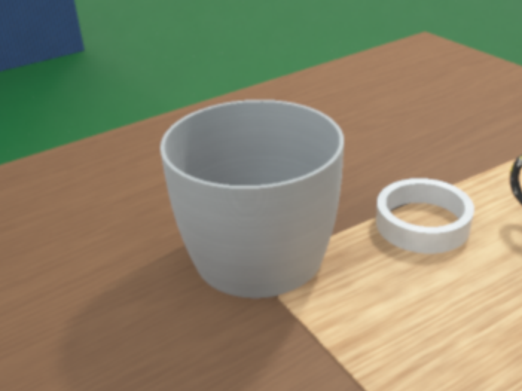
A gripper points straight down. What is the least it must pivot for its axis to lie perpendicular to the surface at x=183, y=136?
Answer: 89 deg
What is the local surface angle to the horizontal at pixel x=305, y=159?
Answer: 84 deg
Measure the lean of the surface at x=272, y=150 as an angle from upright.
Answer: 5 deg
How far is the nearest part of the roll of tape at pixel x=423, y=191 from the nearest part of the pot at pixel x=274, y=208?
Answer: 0.052 m
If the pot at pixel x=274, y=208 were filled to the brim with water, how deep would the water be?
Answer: 0.119 m
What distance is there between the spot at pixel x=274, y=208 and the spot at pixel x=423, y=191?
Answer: 0.228 m
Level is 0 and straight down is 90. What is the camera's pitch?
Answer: 33 deg
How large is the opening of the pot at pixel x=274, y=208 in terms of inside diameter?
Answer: 0.143 m
